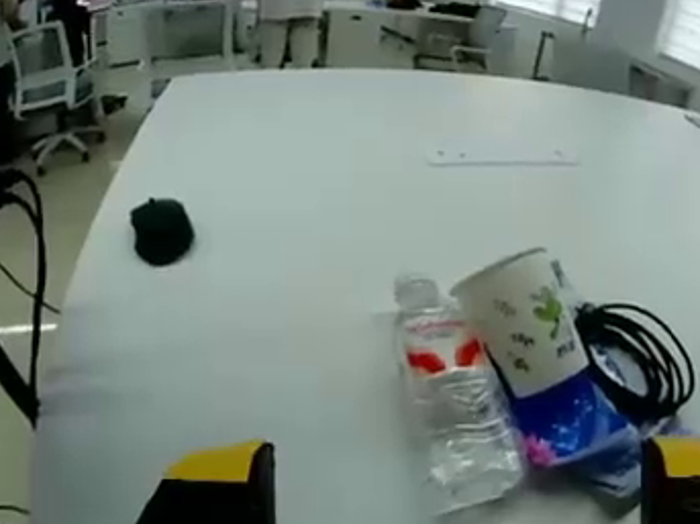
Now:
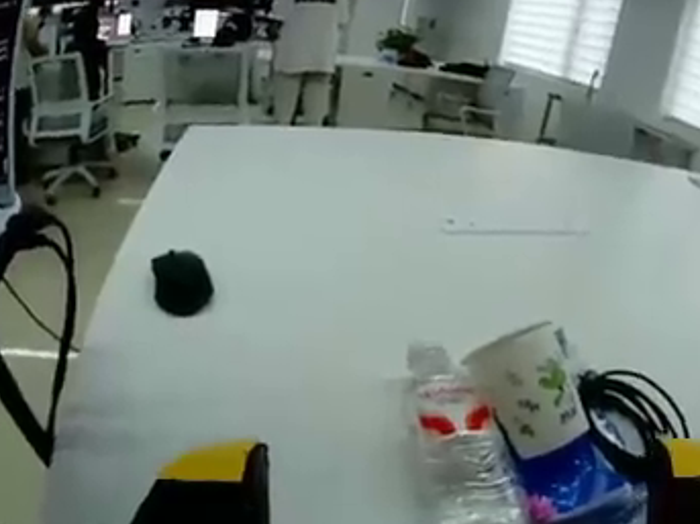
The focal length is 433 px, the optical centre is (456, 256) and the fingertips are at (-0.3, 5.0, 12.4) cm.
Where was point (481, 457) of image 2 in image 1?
[473, 396]
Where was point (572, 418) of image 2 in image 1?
[569, 353]
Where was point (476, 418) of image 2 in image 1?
[467, 354]
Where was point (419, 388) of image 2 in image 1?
[406, 322]
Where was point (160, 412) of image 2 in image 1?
[142, 367]
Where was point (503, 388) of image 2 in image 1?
[495, 320]
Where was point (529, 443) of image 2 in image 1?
[524, 379]
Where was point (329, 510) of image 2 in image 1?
[318, 458]
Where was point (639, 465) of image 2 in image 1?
[642, 406]
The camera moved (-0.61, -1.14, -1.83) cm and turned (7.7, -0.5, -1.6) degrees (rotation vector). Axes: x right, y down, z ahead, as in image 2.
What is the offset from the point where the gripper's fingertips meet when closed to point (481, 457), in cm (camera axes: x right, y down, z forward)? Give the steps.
In image 1: (473, 396)
Lens distortion: too large to triangulate
Depth ≈ 25.3 cm
Right of the camera ≈ 1.6 cm
Down from the camera ≈ 12.7 cm
From the fingertips = (right, down, depth) - fingertips = (1.6, 12.7, 25.3) - (-0.3, 5.0, 12.4) = (1.9, 7.7, 12.9) cm
Between the fingers? no
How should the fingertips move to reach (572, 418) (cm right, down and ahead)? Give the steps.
In image 1: (569, 353)
Lens distortion: too large to triangulate
Depth ≈ 26.1 cm
Right of the camera ≈ 7.6 cm
Down from the camera ≈ 10.6 cm
From the fingertips = (right, down, depth) - fingertips = (7.6, 10.6, 26.1) - (-0.3, 5.0, 12.4) = (7.9, 5.6, 13.7) cm
Between the fingers? no
